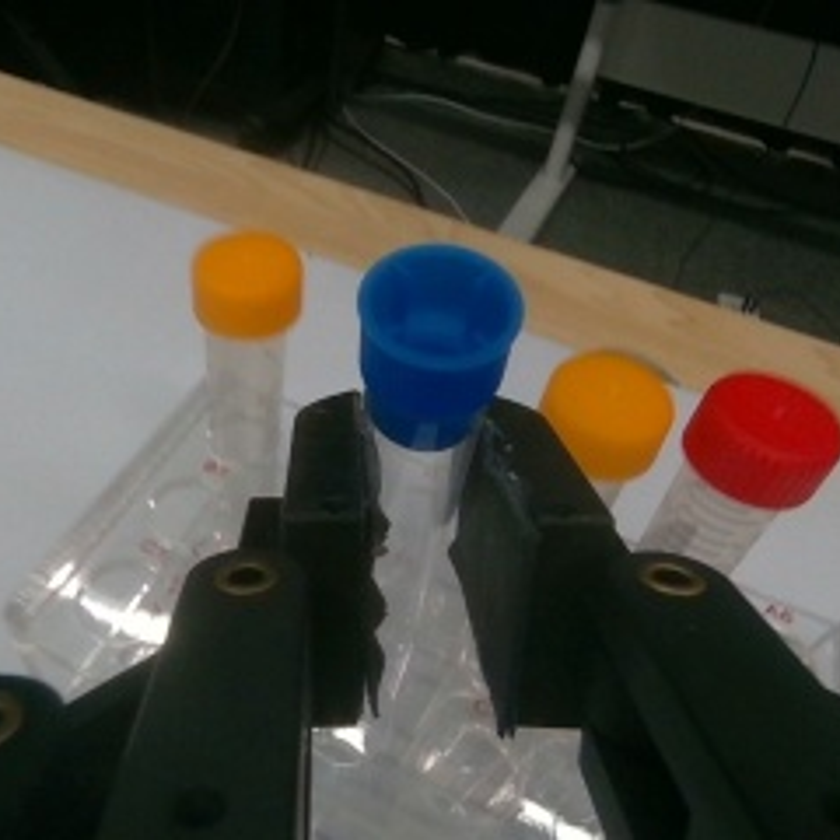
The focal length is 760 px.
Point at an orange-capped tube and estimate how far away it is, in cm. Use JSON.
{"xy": [603, 400], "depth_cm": 12.3}
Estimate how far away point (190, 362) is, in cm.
29.5
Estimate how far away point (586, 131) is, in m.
1.794
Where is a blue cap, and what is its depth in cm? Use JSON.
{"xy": [439, 295], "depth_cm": 6.5}
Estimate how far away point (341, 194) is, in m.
0.424
